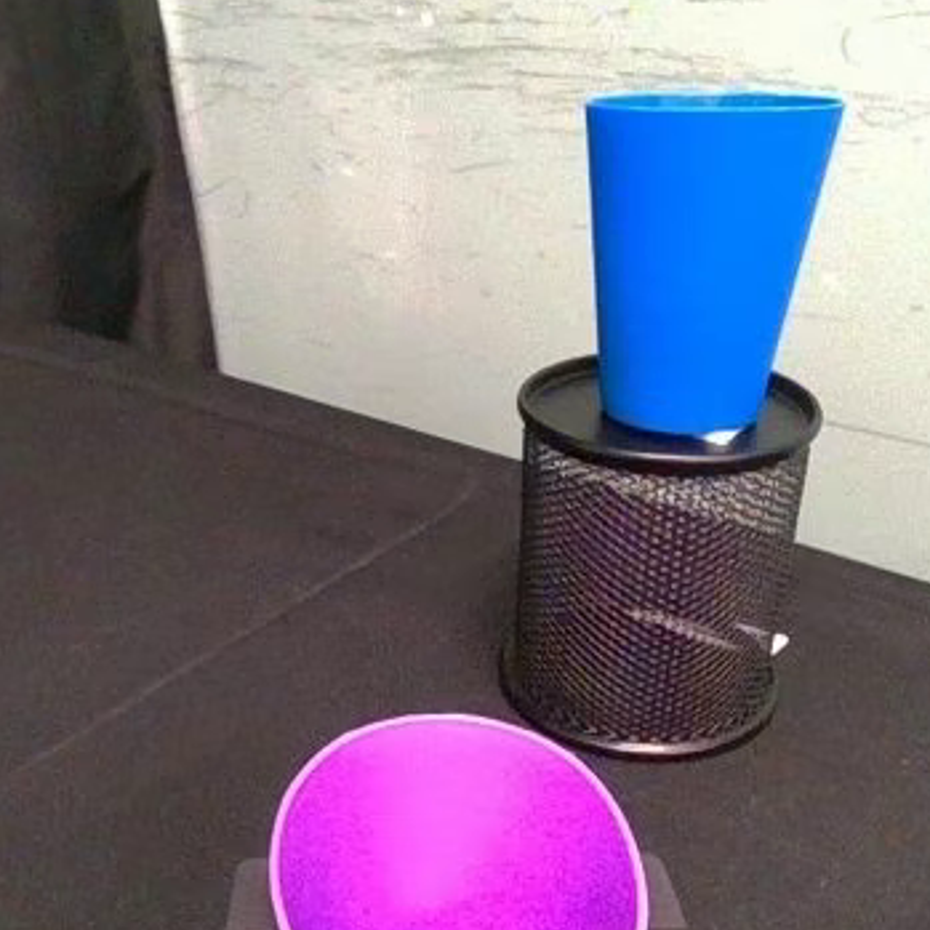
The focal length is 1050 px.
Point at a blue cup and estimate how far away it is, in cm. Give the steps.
Location: (707, 257)
Endpoints: (595, 267), (800, 267)
Span in pixels = 800 - 595 = 205 px
True span ~ 5.1 cm
Depth = focal length * true span / span in pixels = 1050 * 5.1 / 205 = 26.1 cm
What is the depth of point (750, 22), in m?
0.612
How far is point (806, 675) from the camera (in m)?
0.348
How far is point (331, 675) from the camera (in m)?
0.354
